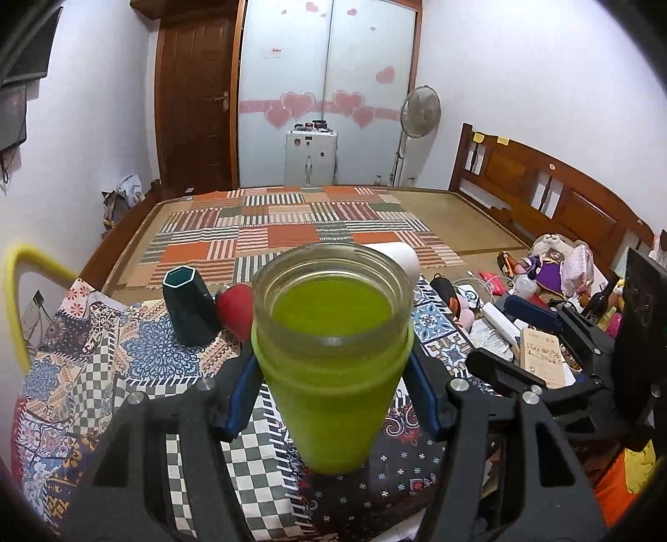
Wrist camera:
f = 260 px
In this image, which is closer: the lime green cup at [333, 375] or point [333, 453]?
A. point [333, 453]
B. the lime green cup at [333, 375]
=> B
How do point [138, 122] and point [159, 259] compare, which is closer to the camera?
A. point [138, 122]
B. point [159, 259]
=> B
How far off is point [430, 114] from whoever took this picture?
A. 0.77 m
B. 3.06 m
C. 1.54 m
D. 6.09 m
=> C
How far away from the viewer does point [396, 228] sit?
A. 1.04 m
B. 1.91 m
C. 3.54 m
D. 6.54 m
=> A
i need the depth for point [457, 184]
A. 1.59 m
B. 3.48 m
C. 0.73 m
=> A
